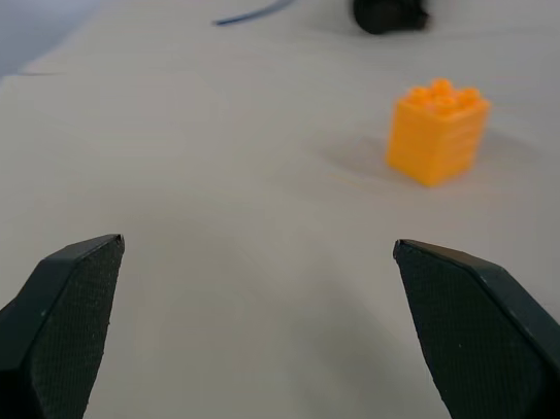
### The yellow-orange cube: how wide?
Around 4.2 cm

